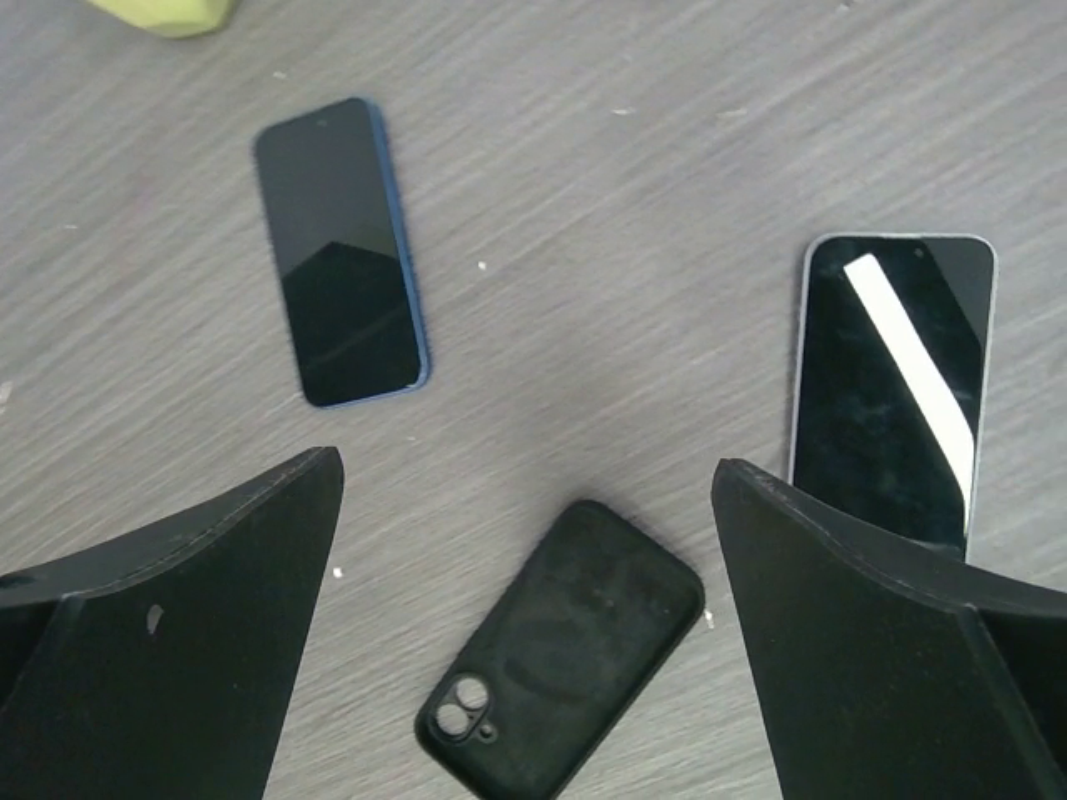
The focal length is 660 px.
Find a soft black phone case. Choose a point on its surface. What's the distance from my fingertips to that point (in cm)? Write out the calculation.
Where the fingertips would meet: pixel (523, 478), depth ≈ 14.9 cm
Soft black phone case: pixel (597, 607), depth ≈ 30.0 cm
Forward = object depth − fingertip depth = 30.0 − 14.9 = 15.1 cm
Right of the fingertips ≈ 3.1 cm
Down from the fingertips ≈ 7.8 cm
Straight-line distance = √(forward² + right² + down²) = √(15.1² + 3.1² + 7.8²) = 17.3 cm
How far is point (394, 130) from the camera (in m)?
0.322
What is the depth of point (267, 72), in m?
0.339
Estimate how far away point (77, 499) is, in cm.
37.2
